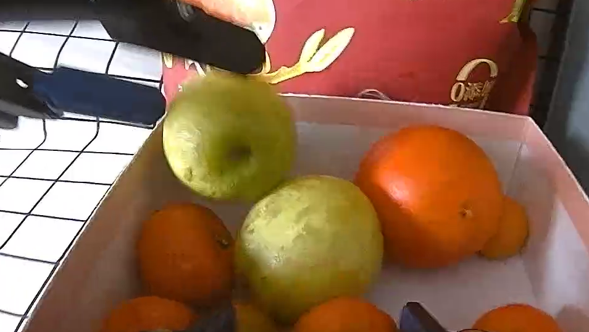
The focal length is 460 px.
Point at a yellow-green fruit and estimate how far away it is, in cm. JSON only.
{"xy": [308, 246], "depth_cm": 16.9}
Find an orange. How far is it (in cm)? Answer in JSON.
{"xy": [431, 185], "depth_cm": 18.7}
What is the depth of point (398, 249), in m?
0.198
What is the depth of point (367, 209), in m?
0.181
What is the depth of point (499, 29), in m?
0.207
